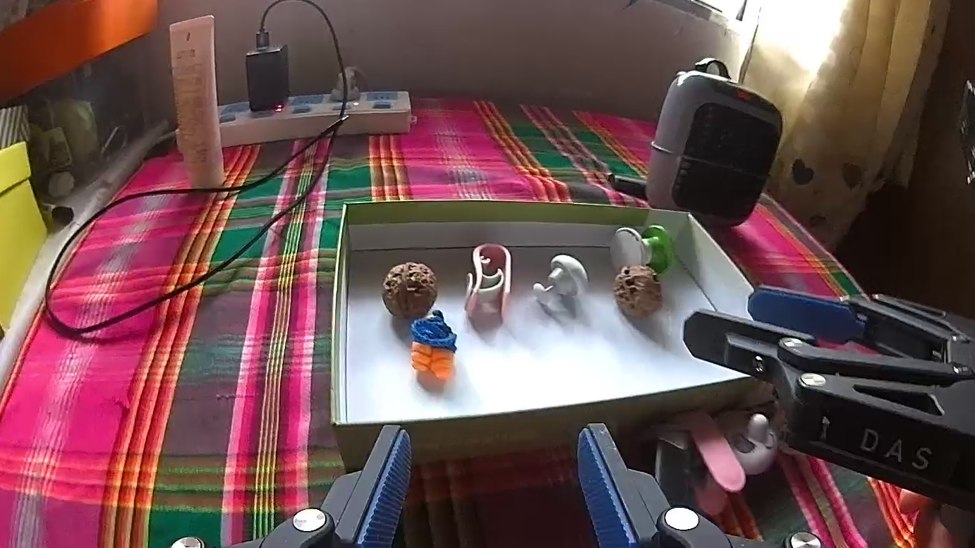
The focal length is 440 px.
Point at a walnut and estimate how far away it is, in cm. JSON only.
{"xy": [408, 287], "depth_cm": 20.9}
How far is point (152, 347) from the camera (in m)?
0.184
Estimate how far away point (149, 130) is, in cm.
38.6
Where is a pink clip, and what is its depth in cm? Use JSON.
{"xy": [487, 287], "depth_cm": 23.6}
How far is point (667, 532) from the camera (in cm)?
7.2
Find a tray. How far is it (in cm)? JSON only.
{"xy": [534, 376], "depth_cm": 21.2}
